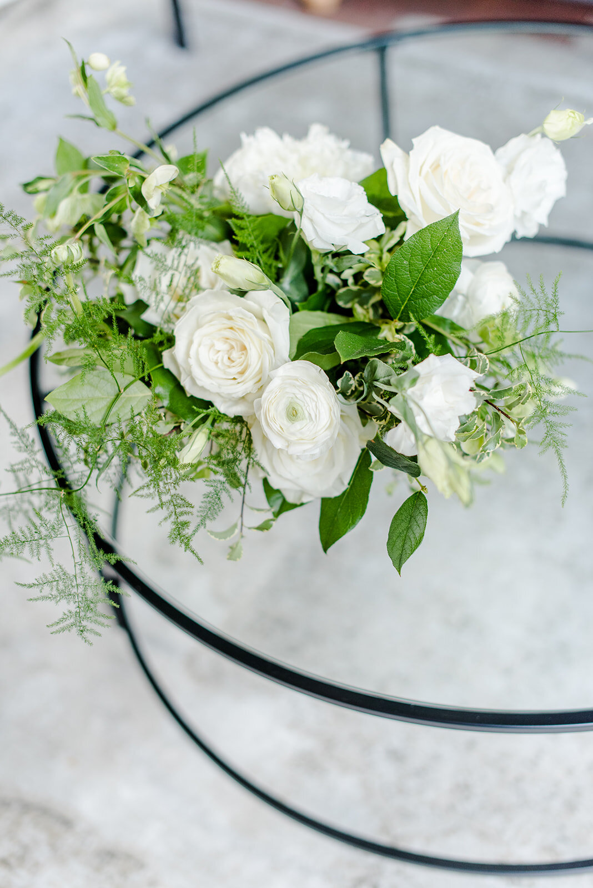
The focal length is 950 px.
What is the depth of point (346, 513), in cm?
56.9
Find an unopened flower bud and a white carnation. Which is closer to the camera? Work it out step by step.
Unopened flower bud: at (240, 273), depth ≈ 51.0 cm
White carnation: at (287, 162), depth ≈ 60.6 cm
Comparison: 51.0 < 60.6
Answer: unopened flower bud
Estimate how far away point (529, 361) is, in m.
0.559
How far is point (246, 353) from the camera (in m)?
0.524
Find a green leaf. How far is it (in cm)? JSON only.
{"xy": [423, 271], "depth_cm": 52.9}
